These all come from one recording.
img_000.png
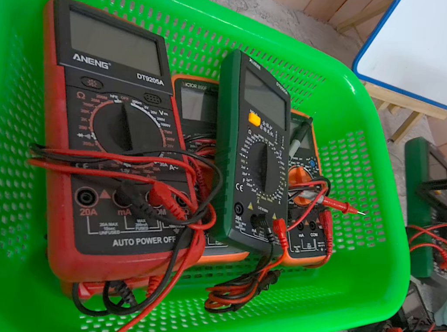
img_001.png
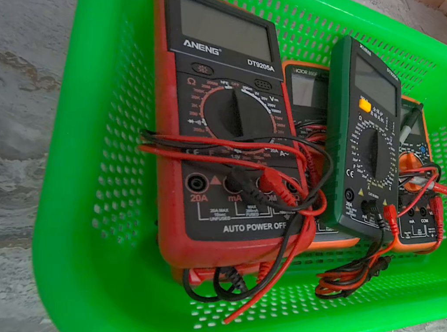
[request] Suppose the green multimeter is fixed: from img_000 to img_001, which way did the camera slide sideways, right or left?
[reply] Left.
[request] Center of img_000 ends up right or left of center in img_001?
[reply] Right.
